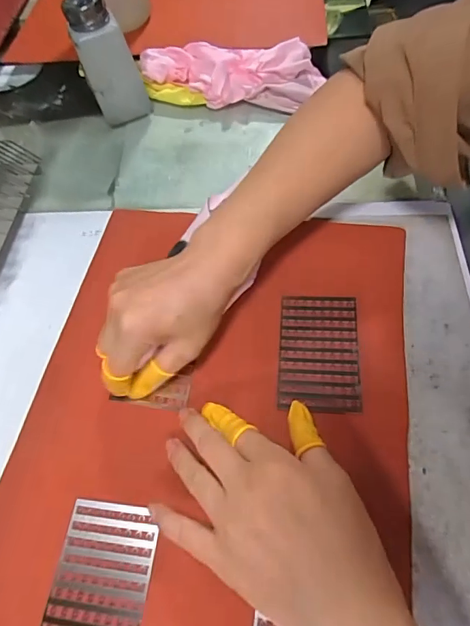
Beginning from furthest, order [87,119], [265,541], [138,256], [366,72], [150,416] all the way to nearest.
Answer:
1. [87,119]
2. [138,256]
3. [150,416]
4. [366,72]
5. [265,541]

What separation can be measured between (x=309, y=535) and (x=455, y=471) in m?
0.123

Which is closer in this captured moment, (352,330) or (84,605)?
(84,605)

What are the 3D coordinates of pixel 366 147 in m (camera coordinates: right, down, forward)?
(0.096, -0.124, 0.302)

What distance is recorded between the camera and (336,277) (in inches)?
13.69

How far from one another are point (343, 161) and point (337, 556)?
0.778 ft

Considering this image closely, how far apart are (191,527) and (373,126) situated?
278 mm

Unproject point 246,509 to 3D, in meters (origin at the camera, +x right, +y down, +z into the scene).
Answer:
(0.006, 0.093, 0.236)

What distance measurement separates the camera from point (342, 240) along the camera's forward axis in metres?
0.362

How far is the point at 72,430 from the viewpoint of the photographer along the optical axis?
0.328 m

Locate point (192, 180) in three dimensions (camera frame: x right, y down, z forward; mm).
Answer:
(-43, -139, 428)

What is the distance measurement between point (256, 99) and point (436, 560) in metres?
0.430

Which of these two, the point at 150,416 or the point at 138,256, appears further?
the point at 138,256

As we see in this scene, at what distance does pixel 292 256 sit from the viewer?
361 millimetres

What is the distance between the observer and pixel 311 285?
13.64 inches

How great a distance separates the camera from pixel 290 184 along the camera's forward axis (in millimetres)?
301

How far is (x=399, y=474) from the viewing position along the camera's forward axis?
291 millimetres

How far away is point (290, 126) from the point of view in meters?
0.306

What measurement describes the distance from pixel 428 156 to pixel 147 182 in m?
0.273

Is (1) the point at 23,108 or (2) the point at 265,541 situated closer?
(2) the point at 265,541

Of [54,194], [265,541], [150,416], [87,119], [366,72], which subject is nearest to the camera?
[265,541]

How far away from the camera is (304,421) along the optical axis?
28.3 cm

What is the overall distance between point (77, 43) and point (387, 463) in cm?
44.0
